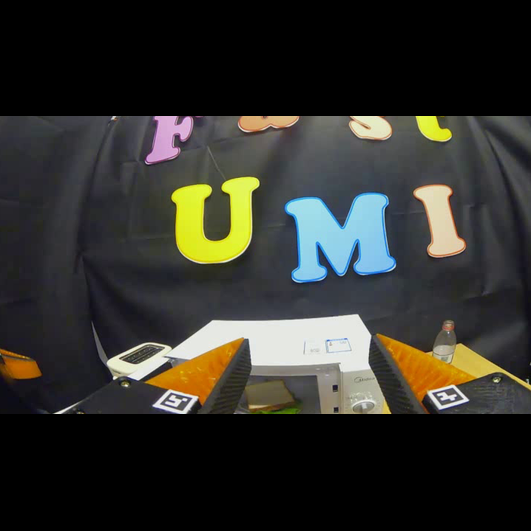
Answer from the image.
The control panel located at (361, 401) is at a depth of 33.3 cm.
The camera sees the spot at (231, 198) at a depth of 78.1 cm.
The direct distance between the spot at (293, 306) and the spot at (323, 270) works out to 16.8 cm.
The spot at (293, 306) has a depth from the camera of 77.7 cm.
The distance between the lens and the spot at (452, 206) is 66.6 cm.
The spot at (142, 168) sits 80.8 cm from the camera.
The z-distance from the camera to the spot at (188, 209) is 80.0 cm.
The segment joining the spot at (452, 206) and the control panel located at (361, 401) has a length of 82.8 cm.
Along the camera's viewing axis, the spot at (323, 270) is 76.0 cm out.
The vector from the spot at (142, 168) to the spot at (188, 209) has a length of 32.4 cm.
